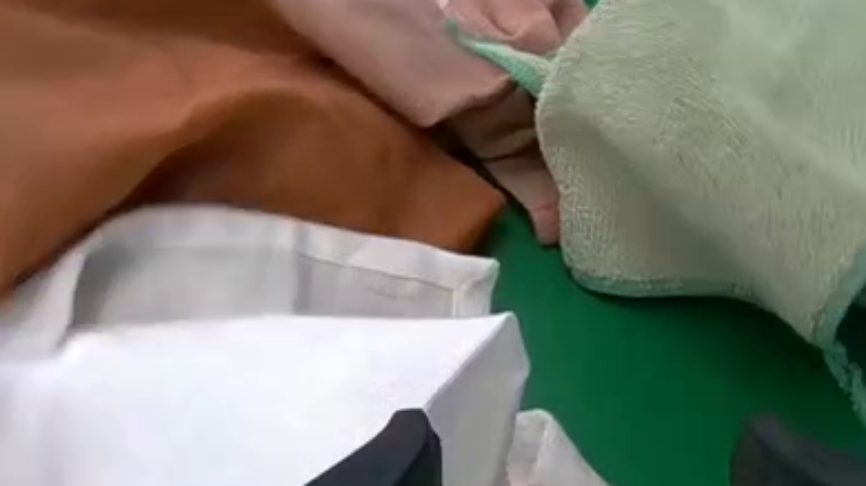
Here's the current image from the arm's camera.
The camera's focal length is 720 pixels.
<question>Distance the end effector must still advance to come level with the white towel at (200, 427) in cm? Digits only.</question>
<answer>3.8</answer>
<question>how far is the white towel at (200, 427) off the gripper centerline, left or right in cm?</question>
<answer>7.7 to the left</answer>
